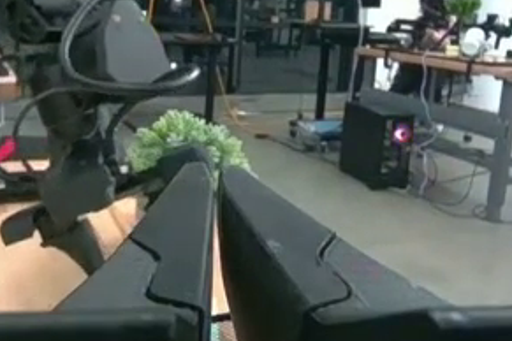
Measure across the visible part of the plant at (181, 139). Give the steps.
Actual span ≈ 10.9 cm
Edges: (134, 141), (236, 138)
Span in pixels = √((236 - 134)² + (141 - 138)²) = 102 px
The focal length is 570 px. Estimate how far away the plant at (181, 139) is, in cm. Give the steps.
Depth = focal length · actual span / span in pixels = 570 · 10.9 / 102 = 60.9 cm
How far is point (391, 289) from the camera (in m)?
0.062
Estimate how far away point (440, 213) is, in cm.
312.4
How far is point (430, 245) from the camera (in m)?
2.699
